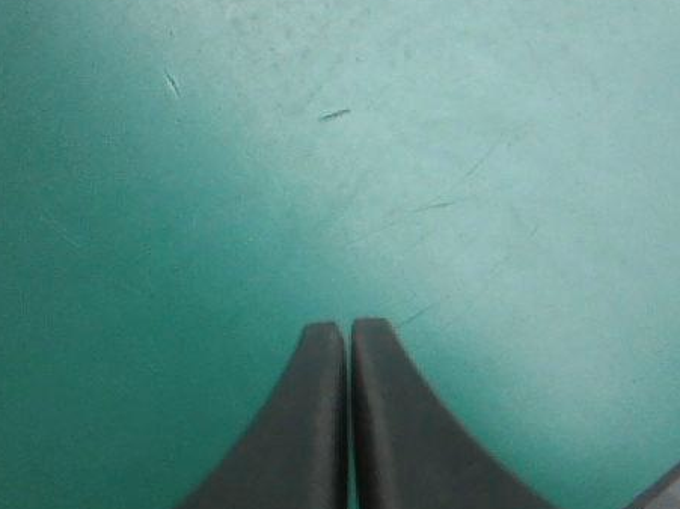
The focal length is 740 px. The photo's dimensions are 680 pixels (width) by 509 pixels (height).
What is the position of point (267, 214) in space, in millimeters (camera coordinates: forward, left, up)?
(214, 21, 11)

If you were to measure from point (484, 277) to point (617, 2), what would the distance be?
0.088 m

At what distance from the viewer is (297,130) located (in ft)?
0.705

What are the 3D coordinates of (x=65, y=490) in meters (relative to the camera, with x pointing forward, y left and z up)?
(0.212, 0.075, -0.064)

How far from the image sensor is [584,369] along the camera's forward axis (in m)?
0.198

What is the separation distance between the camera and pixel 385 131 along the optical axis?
21.2 centimetres

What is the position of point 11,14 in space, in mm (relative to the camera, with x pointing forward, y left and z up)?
(231, 104, 76)

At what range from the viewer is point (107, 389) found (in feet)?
0.703

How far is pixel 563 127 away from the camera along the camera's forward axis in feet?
0.674

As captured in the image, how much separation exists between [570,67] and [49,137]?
0.155m

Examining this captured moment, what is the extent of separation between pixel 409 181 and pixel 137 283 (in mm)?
83

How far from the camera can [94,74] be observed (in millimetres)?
225

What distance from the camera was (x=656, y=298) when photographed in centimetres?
19.8

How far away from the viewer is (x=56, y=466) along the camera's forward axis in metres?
0.214

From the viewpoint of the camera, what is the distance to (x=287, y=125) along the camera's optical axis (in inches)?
8.49

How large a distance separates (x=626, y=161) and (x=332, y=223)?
0.082 metres

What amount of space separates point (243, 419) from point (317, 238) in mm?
53
